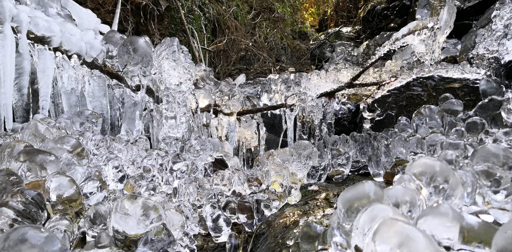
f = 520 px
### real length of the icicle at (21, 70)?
Lengthwise, the icicle at (21, 70) comes in at around 208 millimeters.

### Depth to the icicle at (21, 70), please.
The camera sees the icicle at (21, 70) at a depth of 979 millimeters.

